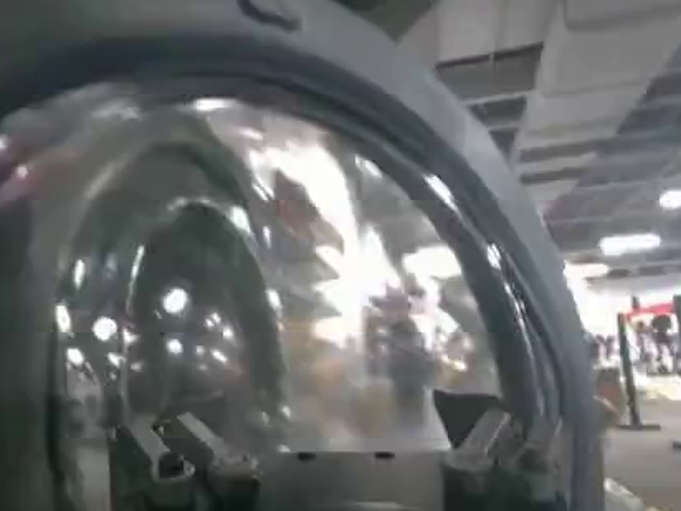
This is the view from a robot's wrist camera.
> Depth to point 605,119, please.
631.3cm
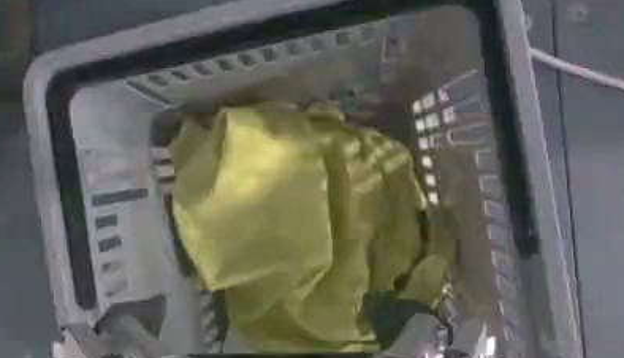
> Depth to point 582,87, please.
41.1cm
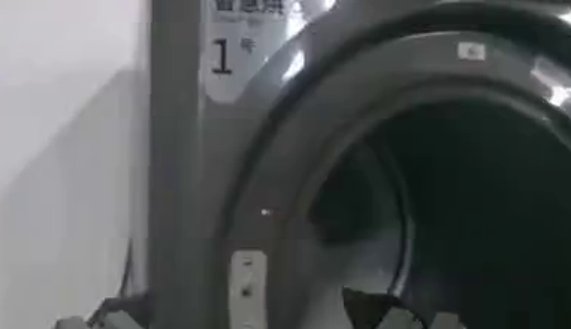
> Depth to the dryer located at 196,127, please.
45.7cm
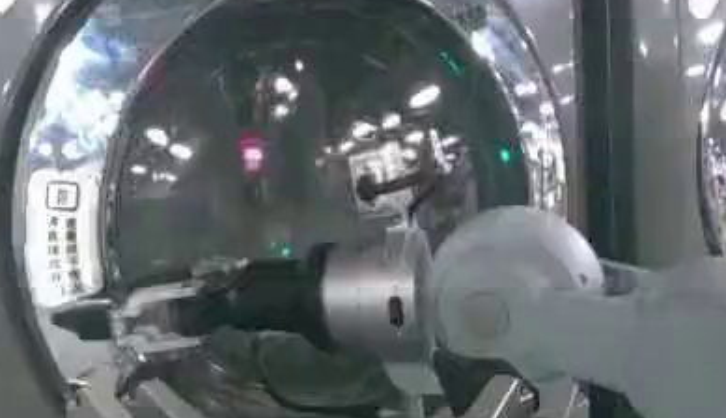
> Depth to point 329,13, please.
59.9cm
